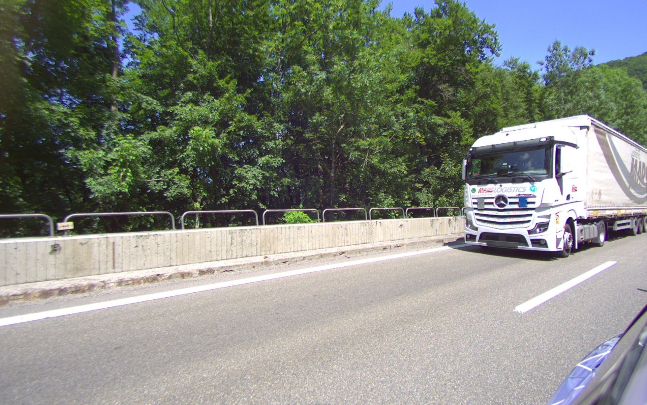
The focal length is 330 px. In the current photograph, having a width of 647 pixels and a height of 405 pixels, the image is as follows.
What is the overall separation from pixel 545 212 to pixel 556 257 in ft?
4.41

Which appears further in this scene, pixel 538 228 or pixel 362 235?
pixel 362 235

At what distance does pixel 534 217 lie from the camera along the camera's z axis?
347 inches

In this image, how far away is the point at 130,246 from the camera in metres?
6.52

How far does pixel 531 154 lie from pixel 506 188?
241cm

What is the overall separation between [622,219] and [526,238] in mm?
7377

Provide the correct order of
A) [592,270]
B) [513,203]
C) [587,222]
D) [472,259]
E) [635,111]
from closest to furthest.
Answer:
[592,270] < [472,259] < [513,203] < [587,222] < [635,111]

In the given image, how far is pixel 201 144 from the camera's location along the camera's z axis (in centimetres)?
1186

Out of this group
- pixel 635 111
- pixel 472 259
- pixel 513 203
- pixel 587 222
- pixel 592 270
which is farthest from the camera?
pixel 635 111

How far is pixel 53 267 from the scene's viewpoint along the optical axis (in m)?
5.73

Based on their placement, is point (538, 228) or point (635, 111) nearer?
point (538, 228)

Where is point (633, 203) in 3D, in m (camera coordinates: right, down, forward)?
(12.91, 0.17, 13.75)

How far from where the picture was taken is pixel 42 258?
5650 mm

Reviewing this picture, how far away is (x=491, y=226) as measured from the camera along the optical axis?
10.1 meters

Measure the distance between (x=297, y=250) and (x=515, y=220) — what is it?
241 inches

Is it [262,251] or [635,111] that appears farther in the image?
[635,111]

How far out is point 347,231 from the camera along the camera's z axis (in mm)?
10267

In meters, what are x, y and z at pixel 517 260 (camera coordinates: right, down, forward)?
(5.03, 1.51, 8.49)

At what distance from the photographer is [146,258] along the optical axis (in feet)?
21.9

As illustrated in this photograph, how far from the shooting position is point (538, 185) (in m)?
8.77

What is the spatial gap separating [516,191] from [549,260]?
186cm

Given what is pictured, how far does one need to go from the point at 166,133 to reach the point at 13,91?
214 inches

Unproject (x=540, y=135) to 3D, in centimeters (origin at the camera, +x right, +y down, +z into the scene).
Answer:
(595, -162, 901)
